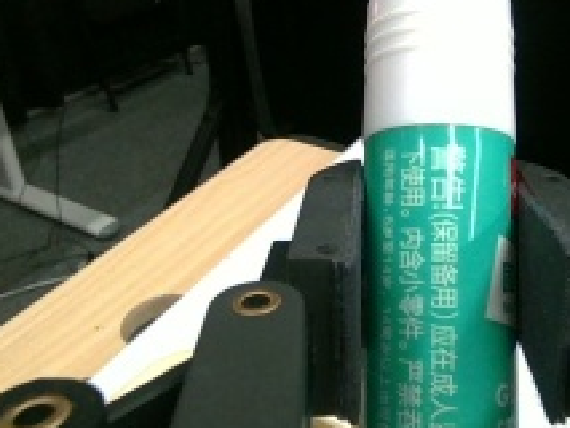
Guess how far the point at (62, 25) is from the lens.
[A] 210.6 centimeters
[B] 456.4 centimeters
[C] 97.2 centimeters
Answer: [A]
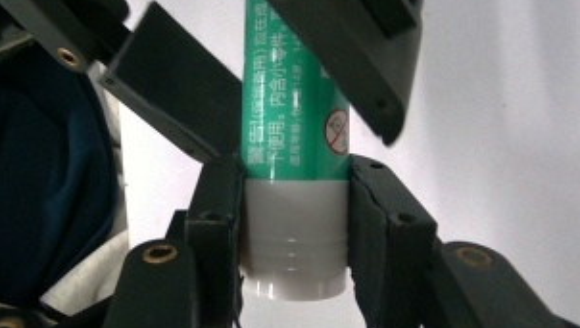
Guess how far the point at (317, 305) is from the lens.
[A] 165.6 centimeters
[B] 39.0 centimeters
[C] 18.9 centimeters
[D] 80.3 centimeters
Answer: [C]
